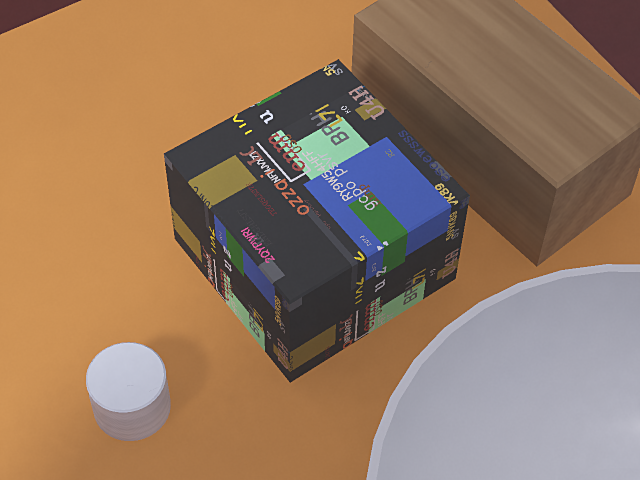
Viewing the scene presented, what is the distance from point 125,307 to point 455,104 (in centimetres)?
14.3

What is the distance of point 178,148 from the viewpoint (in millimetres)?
493

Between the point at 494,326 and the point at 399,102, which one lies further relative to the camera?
the point at 399,102

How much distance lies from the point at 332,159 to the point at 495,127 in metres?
0.061

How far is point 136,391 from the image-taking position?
0.474 metres

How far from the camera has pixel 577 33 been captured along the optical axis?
0.600 m

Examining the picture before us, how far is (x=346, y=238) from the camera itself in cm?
47.2

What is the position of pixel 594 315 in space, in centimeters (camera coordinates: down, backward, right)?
(2.6, -48.1, 9.4)

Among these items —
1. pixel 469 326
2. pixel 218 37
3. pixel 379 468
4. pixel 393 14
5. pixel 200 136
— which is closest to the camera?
pixel 379 468

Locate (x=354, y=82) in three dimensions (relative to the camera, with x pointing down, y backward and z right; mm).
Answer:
(-57, -511, 13)

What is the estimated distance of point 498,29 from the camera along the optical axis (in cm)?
53.0

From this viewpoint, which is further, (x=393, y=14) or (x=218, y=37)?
(x=218, y=37)

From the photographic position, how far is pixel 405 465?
45.0cm

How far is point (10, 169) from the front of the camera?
0.555 m

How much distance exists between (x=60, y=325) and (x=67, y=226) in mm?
44

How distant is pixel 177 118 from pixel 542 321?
181 millimetres

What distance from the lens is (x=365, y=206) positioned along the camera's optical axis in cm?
48.0
